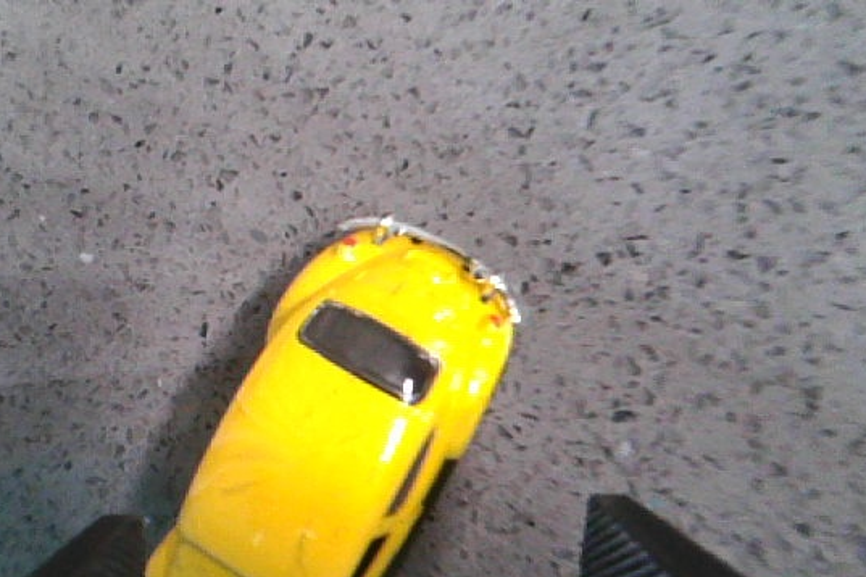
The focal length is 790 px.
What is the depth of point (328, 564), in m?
0.142
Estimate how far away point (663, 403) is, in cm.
16.2
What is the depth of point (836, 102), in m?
0.151
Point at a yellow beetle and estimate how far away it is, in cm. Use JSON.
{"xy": [370, 386], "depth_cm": 14.2}
